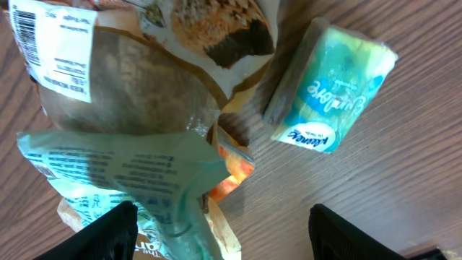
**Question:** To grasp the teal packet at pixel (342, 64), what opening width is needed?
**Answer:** 0.051 metres.

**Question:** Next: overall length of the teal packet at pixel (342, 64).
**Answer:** 0.072 metres.

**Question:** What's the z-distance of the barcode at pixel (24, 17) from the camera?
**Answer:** 0.100 metres.

